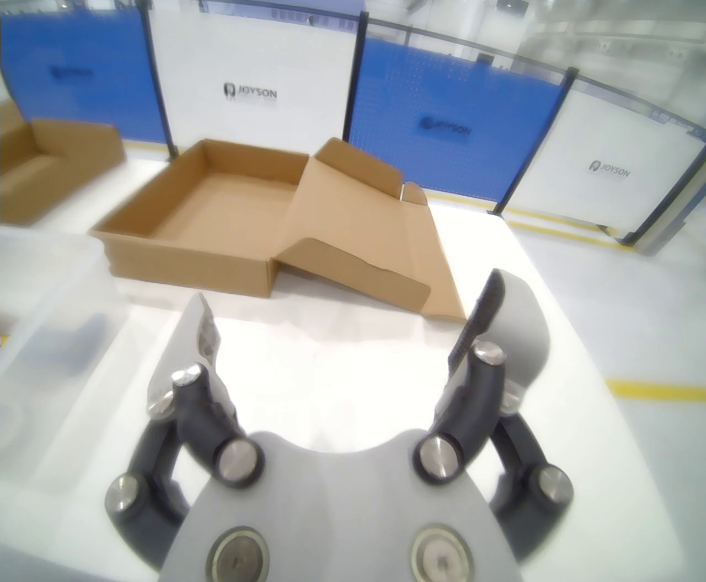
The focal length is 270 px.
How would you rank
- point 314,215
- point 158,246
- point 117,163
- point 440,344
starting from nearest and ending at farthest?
1. point 158,246
2. point 440,344
3. point 314,215
4. point 117,163

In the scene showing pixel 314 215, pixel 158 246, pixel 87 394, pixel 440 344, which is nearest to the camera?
pixel 87 394

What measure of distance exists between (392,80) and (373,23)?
0.359 m

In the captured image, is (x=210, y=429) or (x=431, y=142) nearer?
(x=210, y=429)

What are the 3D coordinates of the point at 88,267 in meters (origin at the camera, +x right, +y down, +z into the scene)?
(-0.222, -0.014, 0.223)

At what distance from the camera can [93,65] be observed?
187.3 cm

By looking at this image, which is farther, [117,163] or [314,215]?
[117,163]

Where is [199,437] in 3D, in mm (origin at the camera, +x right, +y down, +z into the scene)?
(-36, 39, 66)

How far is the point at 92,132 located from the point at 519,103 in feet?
8.291

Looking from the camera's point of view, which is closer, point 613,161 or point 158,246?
point 158,246

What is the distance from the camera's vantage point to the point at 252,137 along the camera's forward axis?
2210mm

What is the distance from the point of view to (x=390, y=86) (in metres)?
1.868

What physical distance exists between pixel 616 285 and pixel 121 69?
429.7 centimetres

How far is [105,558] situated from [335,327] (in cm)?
26.7

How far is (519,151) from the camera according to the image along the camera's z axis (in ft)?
6.977

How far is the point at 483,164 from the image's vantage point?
87.46 inches

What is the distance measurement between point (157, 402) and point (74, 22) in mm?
3177

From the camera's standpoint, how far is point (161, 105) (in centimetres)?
207.2

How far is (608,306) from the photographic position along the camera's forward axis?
1.815 m

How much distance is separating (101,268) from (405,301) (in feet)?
1.058

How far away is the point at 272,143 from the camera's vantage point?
2.228 meters

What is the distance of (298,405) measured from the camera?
0.850 feet

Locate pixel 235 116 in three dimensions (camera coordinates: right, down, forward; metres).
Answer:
(-0.869, -1.345, 2.099)
